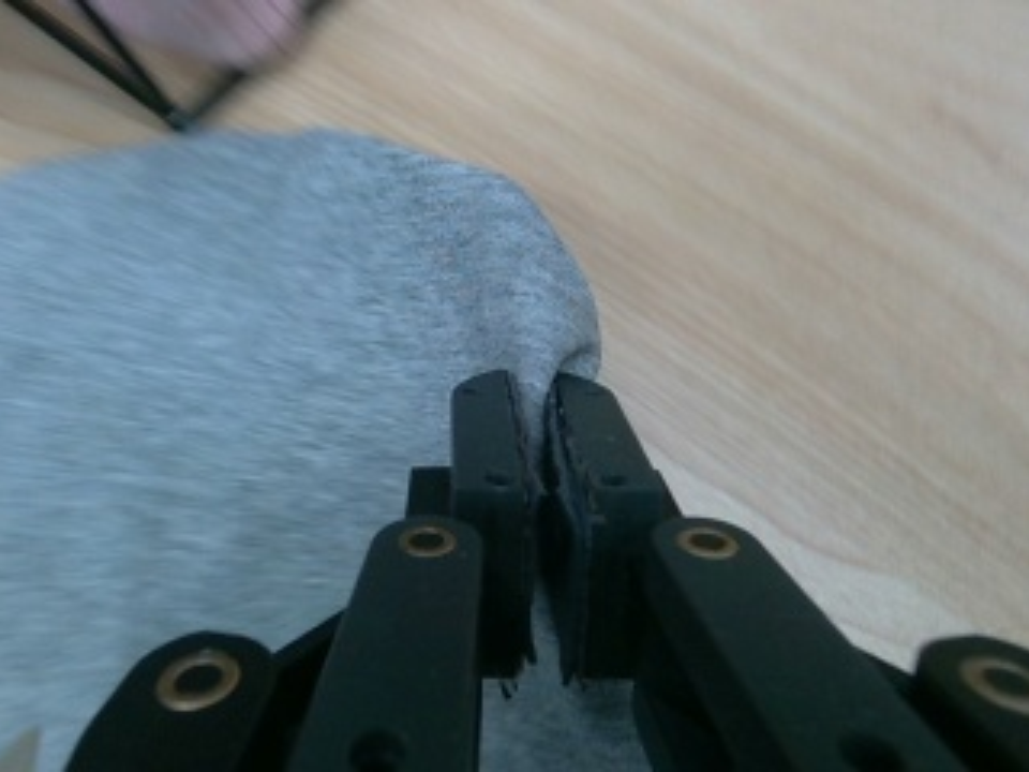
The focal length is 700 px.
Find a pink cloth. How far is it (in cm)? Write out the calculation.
Location: (239, 33)
Edge pixels: (127, 33), (297, 33)
Size in the image = 297 − 127 = 170 px
Physical size ≈ 3.9 cm
Distance from the camera = focal length × physical size / size in the image = 700 × 3.9 / 170 = 16.1 cm
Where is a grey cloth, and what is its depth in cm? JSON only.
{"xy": [130, 361], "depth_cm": 11.9}
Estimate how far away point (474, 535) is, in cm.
7.2
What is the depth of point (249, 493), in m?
0.105
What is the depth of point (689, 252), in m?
0.139
